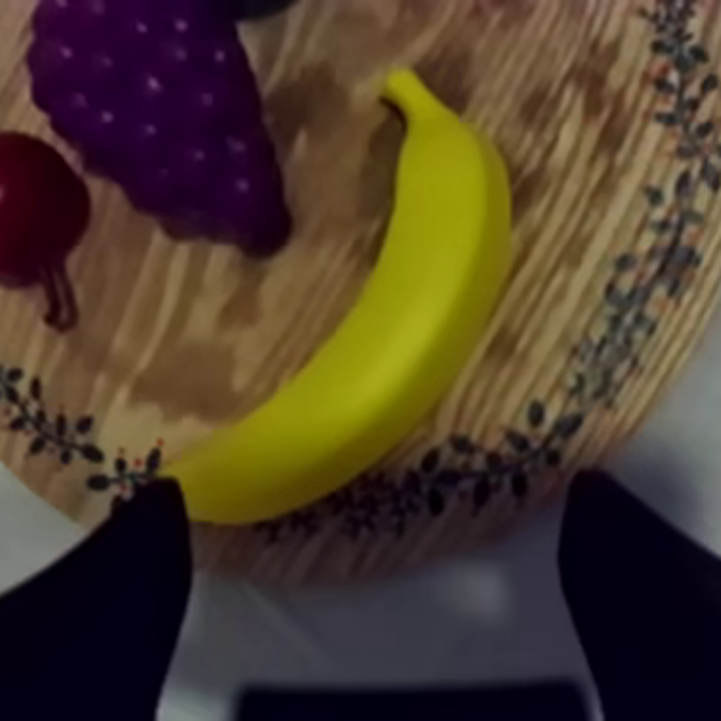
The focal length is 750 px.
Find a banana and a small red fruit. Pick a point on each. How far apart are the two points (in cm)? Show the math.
Banana: at (374, 346), depth: about 20.4 cm
Small red fruit: at (10, 200), depth: about 22.1 cm
Difference across the image: about 12.9 cm
Depth difference = 22.1 - 20.4 = 1.7 cm
Distance = sqrt(difference across the image^2 + depth difference^2) = sqrt(12.9^2 + 1.7^2) = 13.0 cm
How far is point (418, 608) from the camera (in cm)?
23.9
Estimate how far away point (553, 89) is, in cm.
24.0
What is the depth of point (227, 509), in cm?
21.6
